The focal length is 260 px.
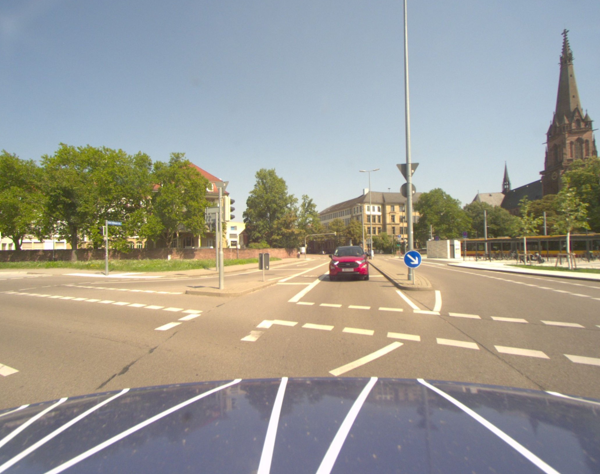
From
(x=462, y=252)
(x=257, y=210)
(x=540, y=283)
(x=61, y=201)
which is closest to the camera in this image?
(x=540, y=283)

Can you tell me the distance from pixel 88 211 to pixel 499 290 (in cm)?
3288

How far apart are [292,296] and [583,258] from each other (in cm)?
3636

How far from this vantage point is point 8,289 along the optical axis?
1071 centimetres

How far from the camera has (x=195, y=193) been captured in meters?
43.5

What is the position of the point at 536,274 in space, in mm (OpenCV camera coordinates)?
(11983, 1947, 14172)

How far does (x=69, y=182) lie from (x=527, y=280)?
35.3 metres

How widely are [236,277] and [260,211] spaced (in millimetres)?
51108

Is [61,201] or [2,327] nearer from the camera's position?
[2,327]

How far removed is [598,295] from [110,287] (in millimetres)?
17931

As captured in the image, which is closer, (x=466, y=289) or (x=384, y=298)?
(x=384, y=298)

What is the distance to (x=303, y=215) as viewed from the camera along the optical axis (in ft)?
217

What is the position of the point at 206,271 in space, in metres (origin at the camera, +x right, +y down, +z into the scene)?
(-7.50, 2.76, 20.44)

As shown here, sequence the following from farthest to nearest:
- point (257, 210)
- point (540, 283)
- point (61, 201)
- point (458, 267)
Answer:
1. point (257, 210)
2. point (61, 201)
3. point (458, 267)
4. point (540, 283)

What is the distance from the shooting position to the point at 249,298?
833 centimetres

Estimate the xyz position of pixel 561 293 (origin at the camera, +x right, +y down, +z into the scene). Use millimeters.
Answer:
(8119, 1763, 8693)

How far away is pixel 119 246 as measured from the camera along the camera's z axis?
41136 mm

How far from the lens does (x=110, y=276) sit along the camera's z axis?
16.1 metres

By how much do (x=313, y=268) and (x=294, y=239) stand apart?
3844 cm

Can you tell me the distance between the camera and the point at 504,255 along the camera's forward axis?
110 ft

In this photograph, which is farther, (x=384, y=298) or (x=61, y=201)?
(x=61, y=201)

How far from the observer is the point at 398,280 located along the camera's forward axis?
35.8 ft

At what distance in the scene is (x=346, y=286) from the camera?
10.5 meters
